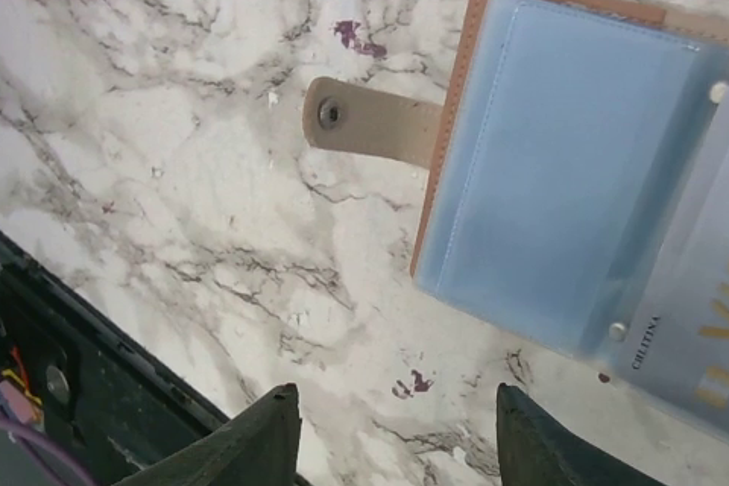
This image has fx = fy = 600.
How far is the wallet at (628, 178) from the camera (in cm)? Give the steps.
Physical size ≈ 10.2 cm
Opposite edges: (587, 360), (667, 8)
Size in pixels = √((667 − 587)² + (360 − 8)²) = 361 px
Distance from the camera = focal length × physical size ÷ size in pixels = 600 × 10.2 ÷ 361 = 17.0 cm
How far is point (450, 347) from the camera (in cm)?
23.0
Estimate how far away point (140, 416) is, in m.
0.387
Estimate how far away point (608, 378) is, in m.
0.197
